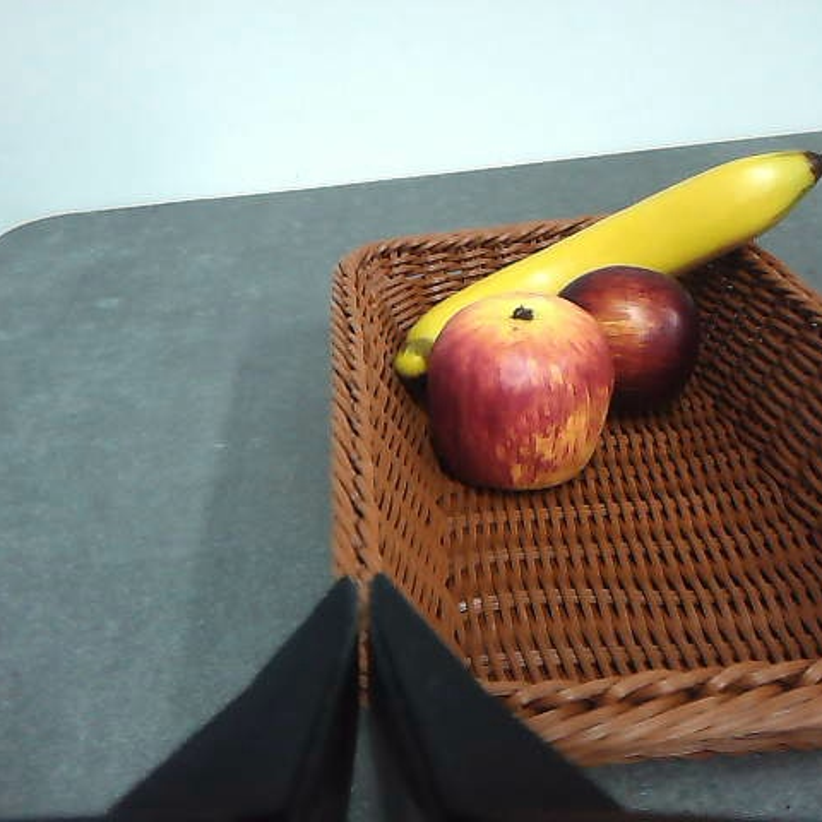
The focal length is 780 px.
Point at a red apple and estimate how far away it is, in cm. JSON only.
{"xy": [519, 377], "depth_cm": 26.9}
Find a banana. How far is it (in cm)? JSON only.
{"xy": [718, 209], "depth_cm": 33.7}
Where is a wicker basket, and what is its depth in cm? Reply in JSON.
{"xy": [687, 600], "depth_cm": 25.7}
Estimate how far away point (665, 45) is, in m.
0.657
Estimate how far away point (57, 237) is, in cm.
65.9
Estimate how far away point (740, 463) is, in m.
0.313
